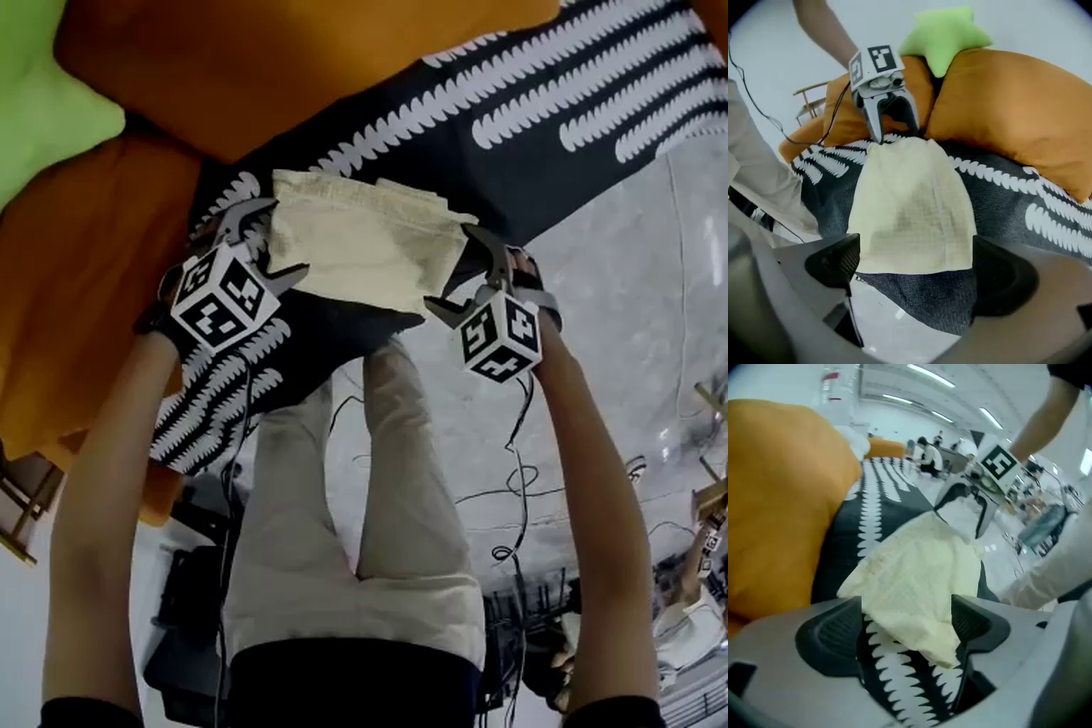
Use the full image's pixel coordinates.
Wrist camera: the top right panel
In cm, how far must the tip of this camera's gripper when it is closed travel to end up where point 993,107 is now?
28.0

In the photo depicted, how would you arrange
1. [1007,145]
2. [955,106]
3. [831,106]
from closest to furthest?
1. [1007,145]
2. [955,106]
3. [831,106]

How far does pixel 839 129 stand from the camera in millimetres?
345

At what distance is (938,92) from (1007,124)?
249 millimetres

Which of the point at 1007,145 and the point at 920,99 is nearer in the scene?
the point at 1007,145

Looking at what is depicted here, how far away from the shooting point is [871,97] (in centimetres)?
17.1

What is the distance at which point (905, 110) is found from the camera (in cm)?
21.1

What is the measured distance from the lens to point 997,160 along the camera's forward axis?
0.614 feet

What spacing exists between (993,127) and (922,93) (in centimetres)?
24.2

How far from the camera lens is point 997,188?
156 mm

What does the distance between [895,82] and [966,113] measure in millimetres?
169

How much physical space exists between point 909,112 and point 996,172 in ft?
0.711

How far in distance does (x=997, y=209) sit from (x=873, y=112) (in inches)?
10.52

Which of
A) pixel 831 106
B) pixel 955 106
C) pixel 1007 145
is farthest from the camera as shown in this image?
pixel 831 106

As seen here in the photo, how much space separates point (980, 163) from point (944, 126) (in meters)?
0.133

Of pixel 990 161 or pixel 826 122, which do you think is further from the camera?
pixel 826 122

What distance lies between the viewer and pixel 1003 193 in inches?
5.80

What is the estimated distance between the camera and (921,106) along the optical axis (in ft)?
0.971

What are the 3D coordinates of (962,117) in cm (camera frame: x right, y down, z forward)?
(12.2, -15.1, 21.5)

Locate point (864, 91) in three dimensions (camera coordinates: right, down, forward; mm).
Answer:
(-88, -170, 161)

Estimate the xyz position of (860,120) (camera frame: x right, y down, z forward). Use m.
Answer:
(-0.175, -0.216, 0.331)

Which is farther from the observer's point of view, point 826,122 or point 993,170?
point 826,122

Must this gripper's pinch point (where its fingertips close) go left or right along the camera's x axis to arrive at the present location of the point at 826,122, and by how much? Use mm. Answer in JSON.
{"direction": "left", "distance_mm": 337}

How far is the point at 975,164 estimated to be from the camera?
0.645ft

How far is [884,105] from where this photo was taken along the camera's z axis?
0.653 feet

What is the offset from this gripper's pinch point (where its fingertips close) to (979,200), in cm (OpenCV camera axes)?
(11.4, -2.4, 4.5)
